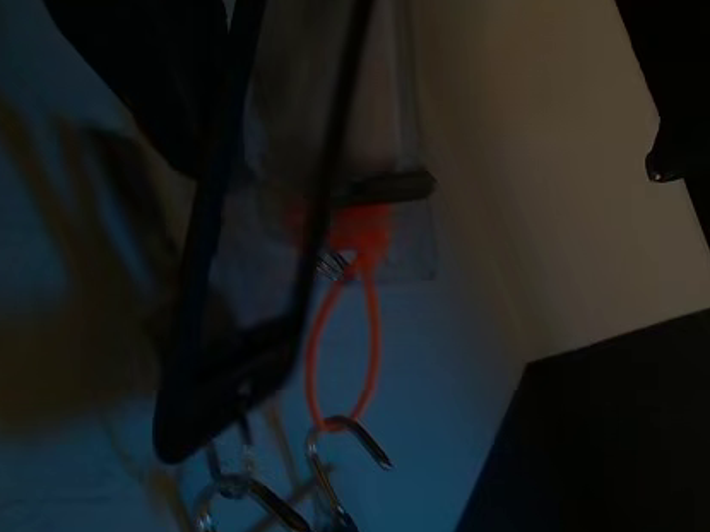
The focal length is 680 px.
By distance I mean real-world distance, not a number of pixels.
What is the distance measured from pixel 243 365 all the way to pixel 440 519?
177 mm

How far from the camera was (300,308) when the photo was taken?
14.6 centimetres

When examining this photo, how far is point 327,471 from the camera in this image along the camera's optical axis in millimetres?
183

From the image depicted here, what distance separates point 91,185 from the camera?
12.4 cm

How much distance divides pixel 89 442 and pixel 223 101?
0.189ft

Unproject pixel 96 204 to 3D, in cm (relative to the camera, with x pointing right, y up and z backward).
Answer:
(-4.6, 1.1, -12.3)

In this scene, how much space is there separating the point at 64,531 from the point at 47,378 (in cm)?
2.2

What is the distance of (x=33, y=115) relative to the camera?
11.6cm

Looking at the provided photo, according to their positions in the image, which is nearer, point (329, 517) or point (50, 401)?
point (50, 401)

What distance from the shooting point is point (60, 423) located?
104mm

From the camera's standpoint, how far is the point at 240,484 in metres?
0.130

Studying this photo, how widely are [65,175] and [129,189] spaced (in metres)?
0.015

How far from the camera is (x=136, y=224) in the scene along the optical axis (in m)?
0.131

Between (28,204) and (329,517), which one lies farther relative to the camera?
(329,517)

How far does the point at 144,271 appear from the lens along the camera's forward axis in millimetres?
129

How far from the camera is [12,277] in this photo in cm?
10.4

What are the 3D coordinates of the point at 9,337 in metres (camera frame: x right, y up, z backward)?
(-0.050, -0.010, -0.100)

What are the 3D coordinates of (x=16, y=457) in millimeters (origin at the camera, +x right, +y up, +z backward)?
(-47, -27, -95)

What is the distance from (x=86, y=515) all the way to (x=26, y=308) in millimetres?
32
